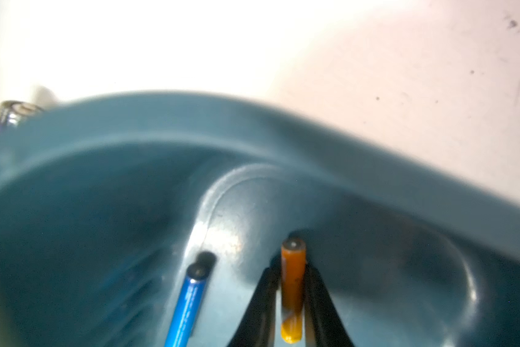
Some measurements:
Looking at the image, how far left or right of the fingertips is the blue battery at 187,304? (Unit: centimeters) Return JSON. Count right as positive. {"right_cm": -4.3}
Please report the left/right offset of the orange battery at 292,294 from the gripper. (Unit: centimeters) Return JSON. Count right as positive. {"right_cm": 0.3}
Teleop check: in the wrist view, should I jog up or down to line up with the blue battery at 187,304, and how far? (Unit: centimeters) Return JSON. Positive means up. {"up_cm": -0.5}
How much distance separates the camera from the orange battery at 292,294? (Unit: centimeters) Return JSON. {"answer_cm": 8.7}
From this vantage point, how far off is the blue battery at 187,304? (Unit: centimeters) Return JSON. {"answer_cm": 9.1}
